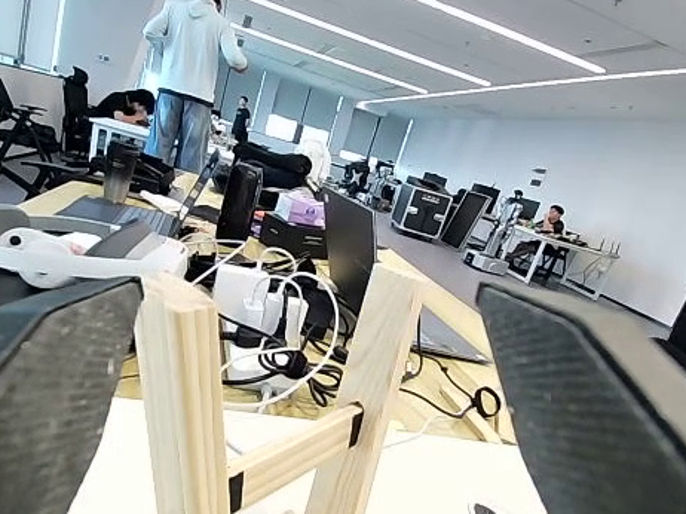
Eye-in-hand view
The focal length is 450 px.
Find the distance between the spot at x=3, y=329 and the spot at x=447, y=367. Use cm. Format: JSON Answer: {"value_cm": 80.0}
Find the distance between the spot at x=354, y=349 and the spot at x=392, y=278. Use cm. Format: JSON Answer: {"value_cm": 5.3}
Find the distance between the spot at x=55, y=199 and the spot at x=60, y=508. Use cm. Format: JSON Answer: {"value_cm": 120.7}
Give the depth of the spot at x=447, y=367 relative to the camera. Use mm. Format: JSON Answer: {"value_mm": 803}
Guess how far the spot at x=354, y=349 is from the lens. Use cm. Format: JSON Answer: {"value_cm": 28.4}
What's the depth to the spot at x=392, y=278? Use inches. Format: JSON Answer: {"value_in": 10.6}
